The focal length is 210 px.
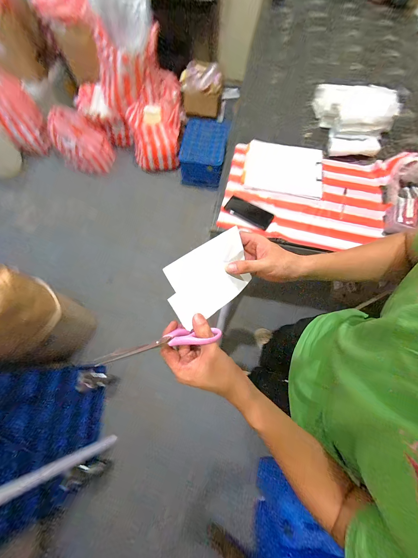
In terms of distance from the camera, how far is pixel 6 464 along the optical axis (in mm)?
795

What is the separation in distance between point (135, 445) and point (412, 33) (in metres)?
2.81

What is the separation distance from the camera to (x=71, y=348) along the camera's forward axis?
1.17 meters

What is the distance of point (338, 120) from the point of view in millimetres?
823

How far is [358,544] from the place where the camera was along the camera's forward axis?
23.5 centimetres

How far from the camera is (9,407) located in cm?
88.4

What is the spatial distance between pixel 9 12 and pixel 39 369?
96.77 inches

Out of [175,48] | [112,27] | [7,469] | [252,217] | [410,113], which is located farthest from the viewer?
[175,48]

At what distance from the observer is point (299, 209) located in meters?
0.73

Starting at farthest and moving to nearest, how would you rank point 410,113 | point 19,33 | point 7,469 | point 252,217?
1. point 19,33
2. point 410,113
3. point 7,469
4. point 252,217

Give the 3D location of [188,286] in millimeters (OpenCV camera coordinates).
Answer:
(-29, 11, 299)

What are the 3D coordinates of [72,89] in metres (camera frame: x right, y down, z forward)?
(-1.278, -1.772, 1.933)

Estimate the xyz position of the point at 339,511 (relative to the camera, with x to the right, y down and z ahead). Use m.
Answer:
(0.167, 0.299, 0.266)

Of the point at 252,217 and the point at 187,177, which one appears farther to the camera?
the point at 187,177

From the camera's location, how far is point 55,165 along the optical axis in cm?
206.8

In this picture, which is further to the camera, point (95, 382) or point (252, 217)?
point (95, 382)

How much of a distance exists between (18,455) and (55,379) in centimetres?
30.6

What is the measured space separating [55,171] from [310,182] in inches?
96.75

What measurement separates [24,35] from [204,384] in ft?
9.02

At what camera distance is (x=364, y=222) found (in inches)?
28.19

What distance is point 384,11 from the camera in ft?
3.99

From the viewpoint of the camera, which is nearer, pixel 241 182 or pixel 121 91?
pixel 241 182

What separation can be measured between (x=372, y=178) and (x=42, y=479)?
5.863ft
